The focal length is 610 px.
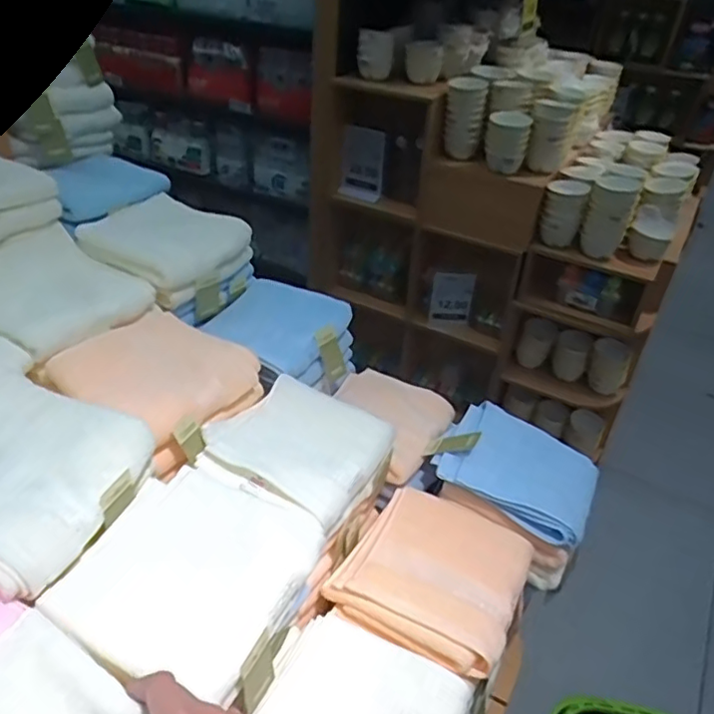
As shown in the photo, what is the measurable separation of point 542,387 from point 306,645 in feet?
5.61

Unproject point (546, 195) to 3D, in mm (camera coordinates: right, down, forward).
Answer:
(576, -489, 1848)

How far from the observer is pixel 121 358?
2.278 ft

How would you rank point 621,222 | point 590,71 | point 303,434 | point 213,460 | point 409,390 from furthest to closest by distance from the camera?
point 590,71 → point 621,222 → point 409,390 → point 303,434 → point 213,460

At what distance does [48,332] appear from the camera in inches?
28.50

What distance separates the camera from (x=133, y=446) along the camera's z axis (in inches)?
22.85

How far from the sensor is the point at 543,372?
2.17 m

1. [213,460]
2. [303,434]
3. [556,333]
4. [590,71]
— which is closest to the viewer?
[213,460]

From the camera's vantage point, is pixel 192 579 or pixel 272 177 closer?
pixel 192 579

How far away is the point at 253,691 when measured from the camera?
50.8 centimetres

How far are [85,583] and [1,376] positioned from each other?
0.24 m

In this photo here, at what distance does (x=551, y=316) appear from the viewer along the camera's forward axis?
2.02 metres

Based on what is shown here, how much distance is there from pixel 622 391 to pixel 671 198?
653mm

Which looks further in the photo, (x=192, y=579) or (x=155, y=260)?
(x=155, y=260)

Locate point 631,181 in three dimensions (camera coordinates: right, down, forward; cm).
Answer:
(83.0, -52.9, 184.1)

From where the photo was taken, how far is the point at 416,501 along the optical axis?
757 millimetres

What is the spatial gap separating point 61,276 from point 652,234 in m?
1.67

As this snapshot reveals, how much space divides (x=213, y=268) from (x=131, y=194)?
0.20 metres

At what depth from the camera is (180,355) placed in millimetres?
717

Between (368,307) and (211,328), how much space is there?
1526mm

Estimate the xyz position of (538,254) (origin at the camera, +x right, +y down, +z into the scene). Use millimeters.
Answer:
(579, -325, 1937)

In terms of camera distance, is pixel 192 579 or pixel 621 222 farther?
pixel 621 222

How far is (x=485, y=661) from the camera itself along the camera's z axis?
59.7cm
